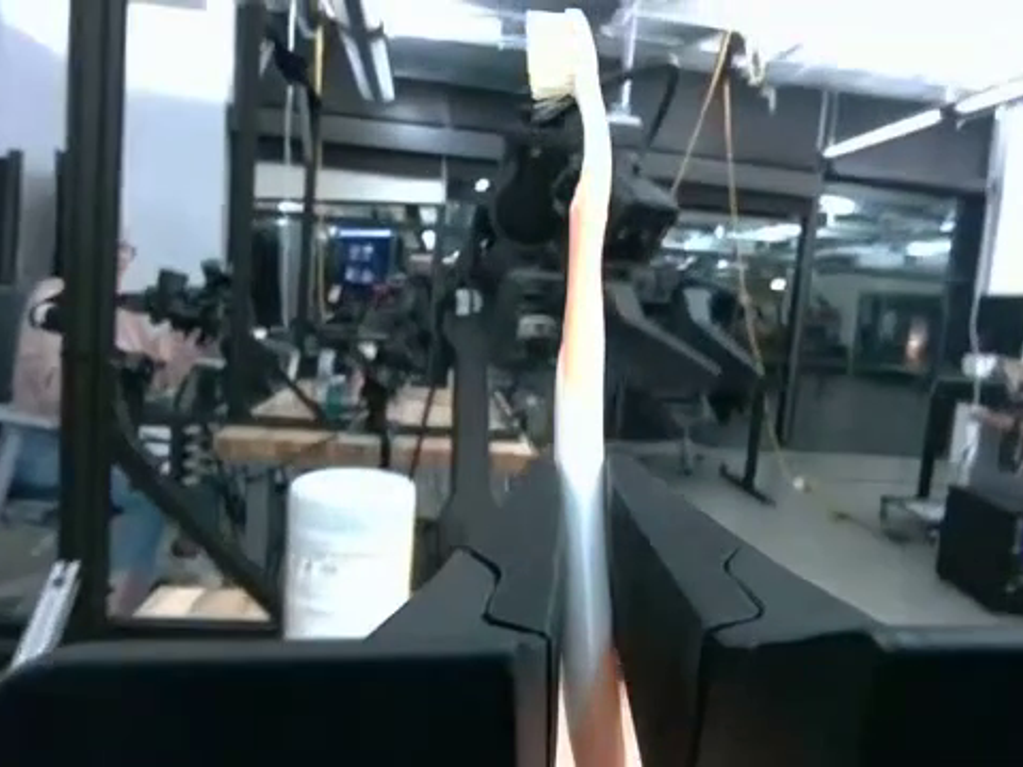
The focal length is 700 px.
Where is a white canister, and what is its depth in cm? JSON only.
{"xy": [352, 503], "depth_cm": 56.1}
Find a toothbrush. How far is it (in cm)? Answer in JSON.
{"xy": [589, 702], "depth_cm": 8.7}
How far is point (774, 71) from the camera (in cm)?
501.2
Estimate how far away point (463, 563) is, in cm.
7.2
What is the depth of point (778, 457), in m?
5.43
